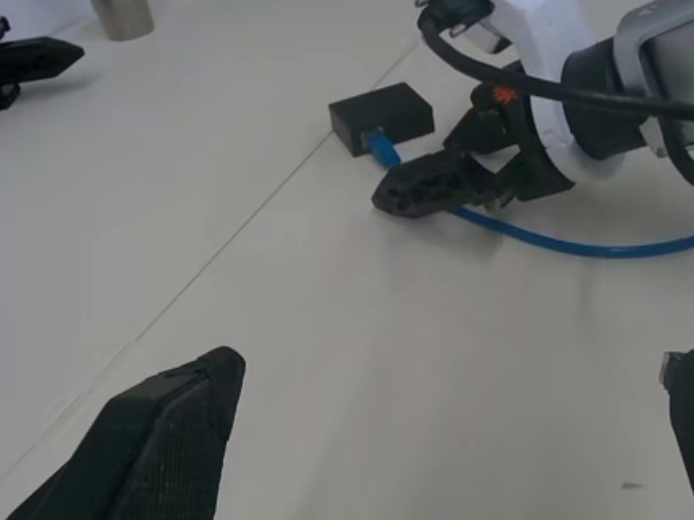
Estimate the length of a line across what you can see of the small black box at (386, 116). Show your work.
True size ~ 6.0 cm
Edges: (336, 133), (428, 103)
Size in pixels = sqrt((428 - 336)**2 + (133 - 103)**2) = 97 px
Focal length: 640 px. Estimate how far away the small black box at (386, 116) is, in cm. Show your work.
Distance = focal length * true size / size in pixels = 640 * 6.0 / 97 = 39.6 cm
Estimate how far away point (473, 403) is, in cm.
24.6
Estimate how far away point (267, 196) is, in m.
0.37
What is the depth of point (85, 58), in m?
0.56
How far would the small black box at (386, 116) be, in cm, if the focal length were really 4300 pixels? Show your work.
Distance = focal length * true size / size in pixels = 4300 * 6.0 / 97 = 266.0 cm
